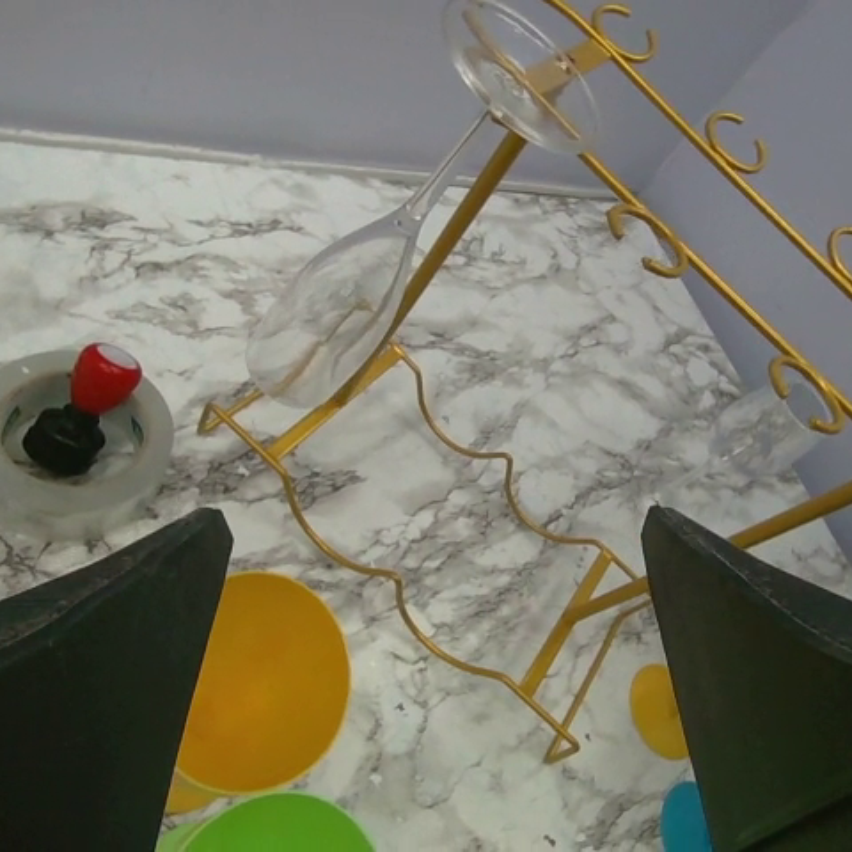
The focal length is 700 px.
If the goal is to move the gripper toward the tape roll near (32,504), is the correct sideways direction left or right?
Answer:
left
When the tape roll near (32,504) is moved to the red knob near (109,373), is the motion up or down in the image?
Answer:
up
The red knob near (109,373) left of gripper? True or false?
Answer:
true
